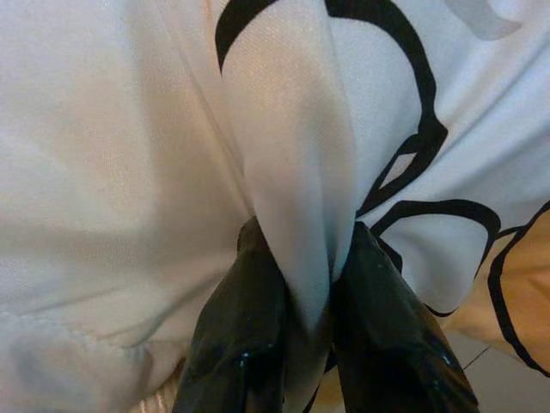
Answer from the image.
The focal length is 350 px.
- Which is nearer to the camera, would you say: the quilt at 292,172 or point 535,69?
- The quilt at 292,172 is closest.
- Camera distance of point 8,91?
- 2.9 in, roughly.
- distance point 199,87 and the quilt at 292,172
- Roughly 1.3 in in a straight line.
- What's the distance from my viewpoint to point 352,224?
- Estimated at 2.7 in.
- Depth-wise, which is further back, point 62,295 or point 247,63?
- Point 62,295, it's more distant.
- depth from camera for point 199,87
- About 3.0 in.
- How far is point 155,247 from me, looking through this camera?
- 3.5 in.
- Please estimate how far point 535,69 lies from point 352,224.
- Straight line: 2.8 in.
